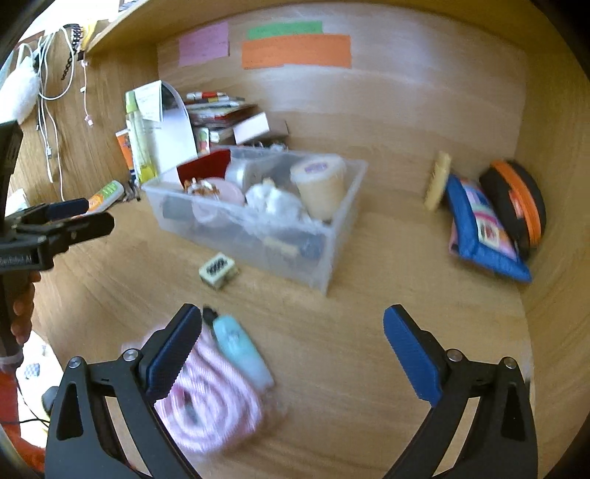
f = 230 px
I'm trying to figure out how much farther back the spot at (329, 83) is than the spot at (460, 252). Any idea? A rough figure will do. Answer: 0.11 m
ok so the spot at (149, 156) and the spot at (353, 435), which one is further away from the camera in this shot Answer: the spot at (149, 156)
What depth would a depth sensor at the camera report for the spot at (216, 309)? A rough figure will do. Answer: 0.20 m
